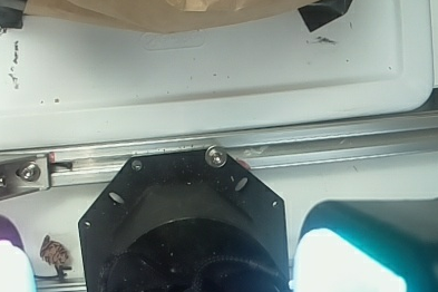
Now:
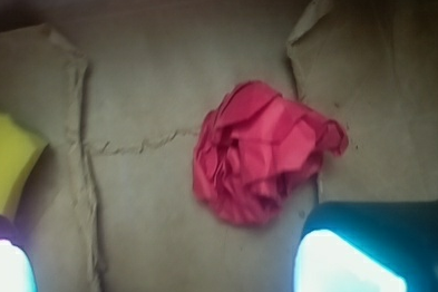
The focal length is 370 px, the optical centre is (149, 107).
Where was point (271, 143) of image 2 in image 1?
out of view
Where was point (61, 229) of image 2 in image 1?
out of view
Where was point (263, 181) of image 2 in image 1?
out of view
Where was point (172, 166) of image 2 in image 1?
out of view
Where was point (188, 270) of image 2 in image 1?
out of view
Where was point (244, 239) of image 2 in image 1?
out of view
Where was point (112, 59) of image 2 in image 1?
out of view
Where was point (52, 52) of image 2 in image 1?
out of view
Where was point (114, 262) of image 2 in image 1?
out of view
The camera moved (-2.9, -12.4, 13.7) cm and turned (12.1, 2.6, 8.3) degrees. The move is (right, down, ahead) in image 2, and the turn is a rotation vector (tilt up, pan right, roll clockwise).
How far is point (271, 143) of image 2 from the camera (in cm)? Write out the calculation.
Match in image 1: out of view, so can't triangulate
Estimated depth ≈ 12.7 cm
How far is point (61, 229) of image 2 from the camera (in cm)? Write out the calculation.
Match in image 1: out of view, so can't triangulate
Estimated depth ≈ 16.3 cm
